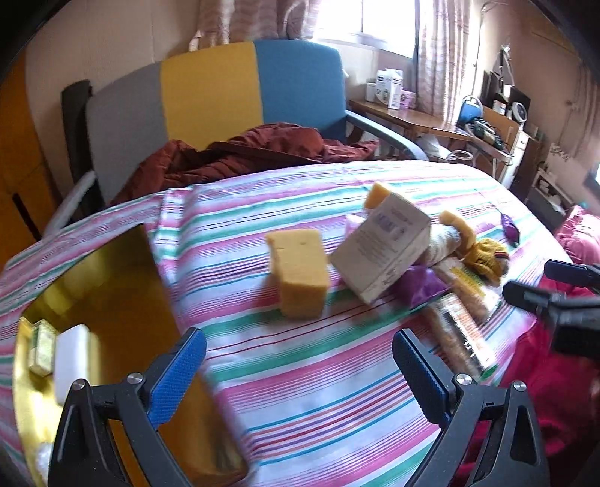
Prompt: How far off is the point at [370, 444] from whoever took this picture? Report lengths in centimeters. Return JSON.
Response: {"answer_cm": 13.4}

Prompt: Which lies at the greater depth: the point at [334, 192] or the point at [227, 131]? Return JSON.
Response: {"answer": "point at [227, 131]"}

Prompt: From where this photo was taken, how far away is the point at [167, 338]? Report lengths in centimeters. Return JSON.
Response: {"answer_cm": 19.4}

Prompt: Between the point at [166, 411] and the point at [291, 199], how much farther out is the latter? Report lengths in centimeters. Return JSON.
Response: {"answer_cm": 29.4}

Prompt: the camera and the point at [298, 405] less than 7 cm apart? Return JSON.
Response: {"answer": false}

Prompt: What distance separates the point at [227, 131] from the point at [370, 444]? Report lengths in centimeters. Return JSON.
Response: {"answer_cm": 97.4}

